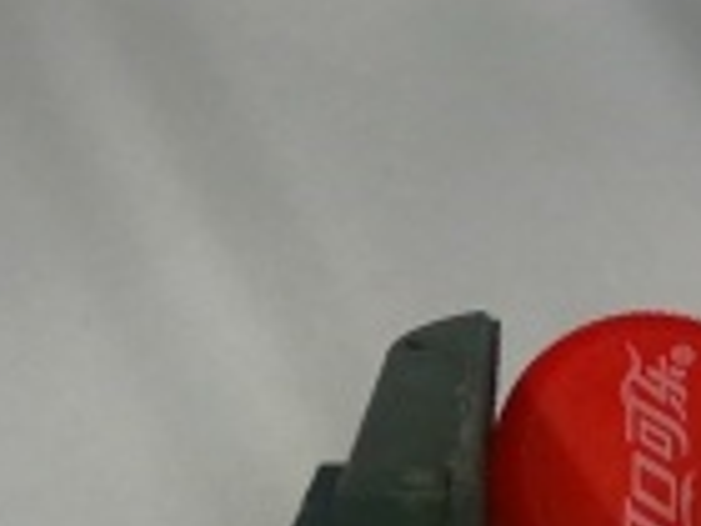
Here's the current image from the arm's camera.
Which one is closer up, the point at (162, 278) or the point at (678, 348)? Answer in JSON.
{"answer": "point at (678, 348)"}
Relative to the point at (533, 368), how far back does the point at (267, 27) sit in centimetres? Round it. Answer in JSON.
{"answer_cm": 11}
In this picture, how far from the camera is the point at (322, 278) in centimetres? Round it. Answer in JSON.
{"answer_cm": 18}
